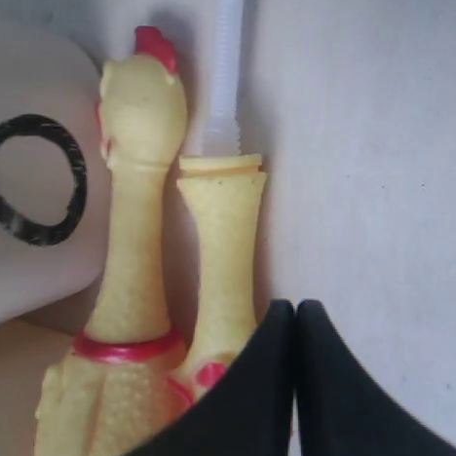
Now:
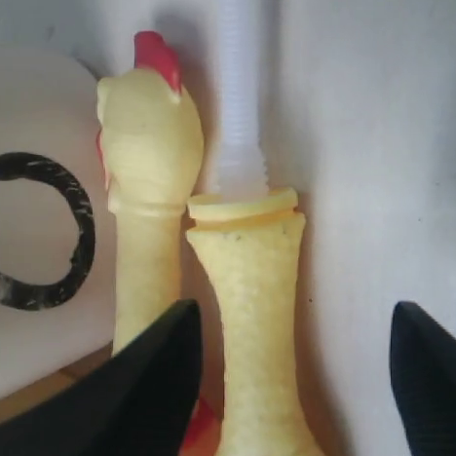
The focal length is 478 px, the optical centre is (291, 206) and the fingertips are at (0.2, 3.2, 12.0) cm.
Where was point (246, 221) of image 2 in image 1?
[225, 171]
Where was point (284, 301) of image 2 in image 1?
[248, 232]
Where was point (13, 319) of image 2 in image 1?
[22, 250]
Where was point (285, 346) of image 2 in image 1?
[246, 266]
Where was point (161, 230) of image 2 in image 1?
[150, 182]
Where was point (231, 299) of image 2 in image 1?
[209, 229]
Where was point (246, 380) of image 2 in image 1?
[216, 290]
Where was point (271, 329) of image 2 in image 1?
[237, 253]
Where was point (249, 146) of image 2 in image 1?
[229, 119]
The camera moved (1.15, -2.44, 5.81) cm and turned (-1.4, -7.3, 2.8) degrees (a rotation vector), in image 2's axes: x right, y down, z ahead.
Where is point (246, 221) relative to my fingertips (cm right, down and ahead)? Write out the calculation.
Same point in image 1: (225, 171)
Lens distortion: small
Without the rotation = (225, 171) rotated by (1.4, 7.3, -2.8) degrees = (284, 161)
Disparity in y = 161 - 221 = -60 px
Pixels from centre = 161 - 206 = -45 px
Depth = (focal length * move down - pixels from centre * move ahead) / disparity = (478 * (-2.44) - (-45) * 5.81) / (-60) = (-1166.32 - (-261.45)) / (-60) = -904.87 / (-60) = 15.1 cm
Right of the camera = (x - centre x) * depth / focal length = (246 - 291) * 15.1 / 478 = -1.4 cm
Down from the camera = (y - centre y) * depth / focal length = (221 - 206) * 15.1 / 478 = 0.5 cm
Offset = (right, down, depth) - fingertips = (-1.4, 0.5, 15.1) - (0.2, 3.2, 12.0) = (-1.6, -2.7, 3.1) cm
Between the fingers? no
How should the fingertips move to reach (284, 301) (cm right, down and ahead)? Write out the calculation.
Same point in image 1: (248, 232)
Lens distortion: small
Without the rotation = (248, 232) rotated by (1.4, 7.3, -2.8) degrees = (310, 221)
Disparity in y = 221 - 301 = -80 px
Pixels from centre = 221 - 206 = 15 px
Depth = (focal length * move down - pixels from centre * move ahead) / disparity = (478 * (-2.44) - 15 * 5.81) / (-80) = (-1166.32 - 87.15) / (-80) = -1253.47 / (-80) = 15.7 cm
Right of the camera = (x - centre x) * depth / focal length = (284 - 291) * 15.7 / 478 = -0.2 cm
Down from the camera = (y - centre y) * depth / focal length = (301 - 206) * 15.7 / 478 = 3.1 cm
Offset = (right, down, depth) - fingertips = (-0.2, 3.1, 15.7) - (0.2, 3.2, 12.0) = (-0.4, -0.1, 3.7) cm
Between the fingers? no
